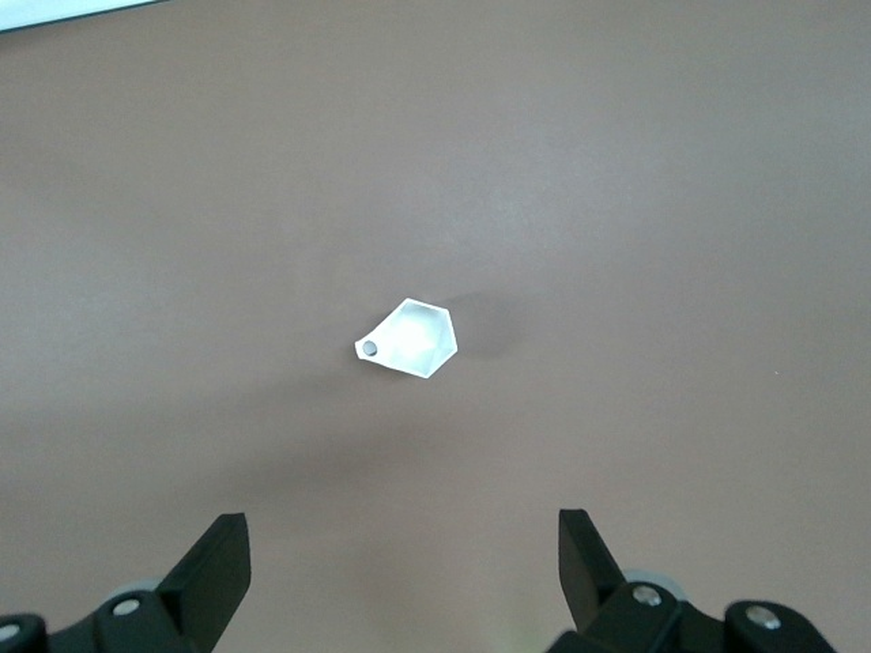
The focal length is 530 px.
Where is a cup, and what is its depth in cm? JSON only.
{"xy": [408, 338], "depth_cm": 63.5}
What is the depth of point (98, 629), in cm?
10.1
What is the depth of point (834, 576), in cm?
68.3
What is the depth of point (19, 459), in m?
0.678
